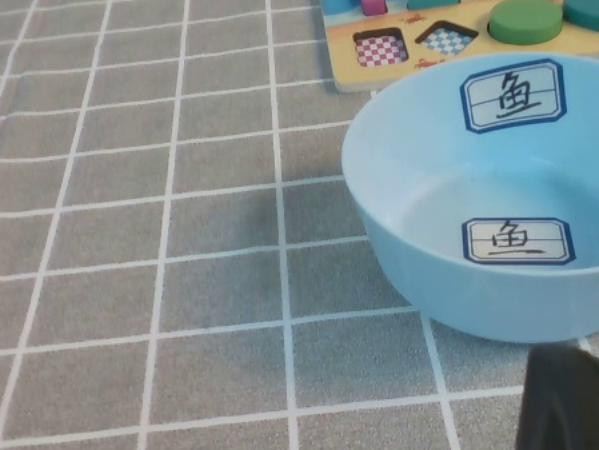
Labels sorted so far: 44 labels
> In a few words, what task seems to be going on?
Possibly sorting labelled pieces
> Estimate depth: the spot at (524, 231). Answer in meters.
0.332 metres.
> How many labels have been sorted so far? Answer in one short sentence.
So far, 44 labels have been sorted.
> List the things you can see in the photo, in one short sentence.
There is a light blue bowl with two labels inside it, a colourful puzzle board with shaped pieces, and a grey surface with a white grid.
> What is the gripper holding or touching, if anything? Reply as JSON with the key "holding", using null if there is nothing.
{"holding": null}
